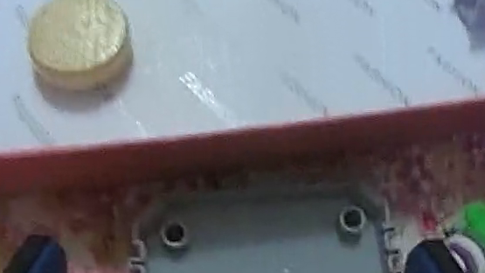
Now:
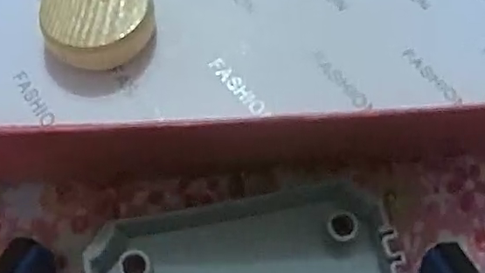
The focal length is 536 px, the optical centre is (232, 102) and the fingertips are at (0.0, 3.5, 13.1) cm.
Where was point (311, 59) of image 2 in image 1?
[271, 70]
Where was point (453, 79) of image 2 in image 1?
[399, 79]
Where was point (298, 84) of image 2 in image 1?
[261, 93]
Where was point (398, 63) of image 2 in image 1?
[349, 68]
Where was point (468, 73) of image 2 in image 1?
[413, 73]
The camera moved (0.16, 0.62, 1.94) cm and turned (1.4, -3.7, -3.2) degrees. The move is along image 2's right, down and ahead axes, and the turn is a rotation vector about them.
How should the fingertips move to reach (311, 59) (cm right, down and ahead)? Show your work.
In image 1: (271, 70)
Lens distortion: small
With the camera's turn undone = (271, 70) rotated by (-1.4, 3.7, 3.2) degrees = (307, 86)
Parallax in y = 86 - 59 = 27 px
Pixels from centre = 86 - 102 = -16 px
Depth = (focal length × move down - pixels from centre × move ahead) / parallax = (536 × 0.62 - (-16) × 1.94) / 27 = (332.32 - (-31.04)) / 27 = 363.36 / 27 = 13.5 cm
Right of the camera = (x - centre x) × depth / focal length = (311 - 232) × 13.5 / 536 = 2.0 cm
Down from the camera = (y - centre y) × depth / focal length = (59 - 102) × 13.5 / 536 = -1.1 cm
Offset = (right, down, depth) - fingertips = (2.0, -1.1, 13.5) - (0.0, 3.5, 13.1) = (2.0, -4.6, 0.4) cm
Between the fingers? no
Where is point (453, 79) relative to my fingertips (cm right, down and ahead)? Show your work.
In image 1: (399, 79)
Lens distortion: noticeable, but triangulation still works here
With the camera's turn undone = (399, 79) rotated by (-1.4, 3.7, 3.2) degrees = (438, 102)
Parallax in y = 102 - 79 = 23 px
Pixels from centre = 102 - 102 = 0 px
Depth = (focal length × move down - pixels from centre × move ahead) / parallax = (536 × 0.62 - 0 × 1.94) / 23 = (332.32 - 0) / 23 = 332.32 / 23 = 14.4 cm
Right of the camera ≈ 6.3 cm
Down from the camera ≈ -0.7 cm
Offset = (right, down, depth) - fingertips = (6.3, -0.7, 14.4) - (0.0, 3.5, 13.1) = (6.3, -4.2, 1.3) cm
Between the fingers? no
